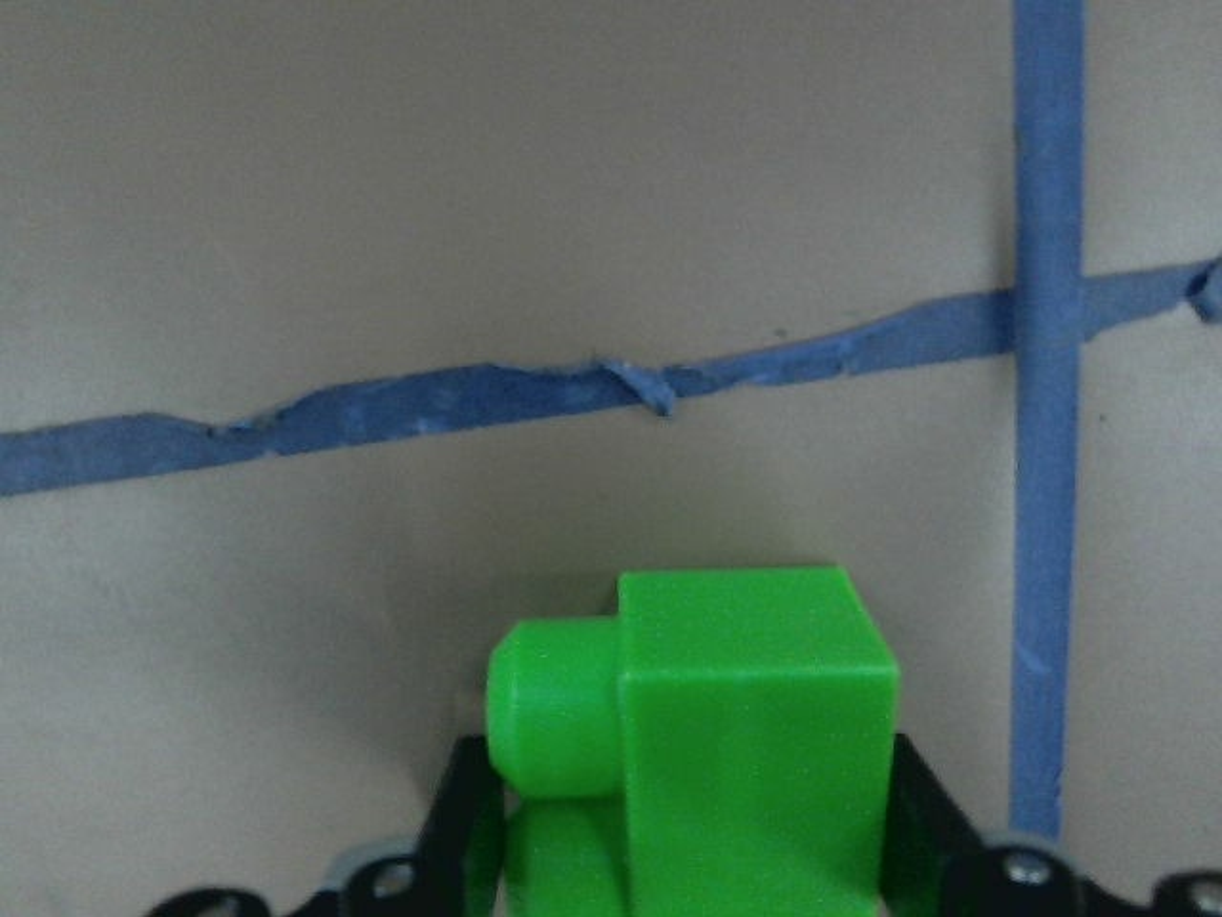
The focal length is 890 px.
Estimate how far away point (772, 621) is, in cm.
13.0
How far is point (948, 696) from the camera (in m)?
0.159
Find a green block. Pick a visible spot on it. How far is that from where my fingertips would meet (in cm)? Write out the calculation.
Where the fingertips would meet: pixel (680, 778), depth: about 16.0 cm
Green block: pixel (711, 725), depth: about 12.1 cm
Ahead = object depth - fingertip depth = 12.1 - 16.0 = -3.9 cm
Right of the fingertips: about 0.1 cm
Down from the fingertips: about -2.1 cm
Total distance = sqrt(ahead^2 + right^2 + down^2) = sqrt((-3.9)^2 + 0.1^2 + (-2.1)^2) = 4.4 cm
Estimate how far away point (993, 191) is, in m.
0.129
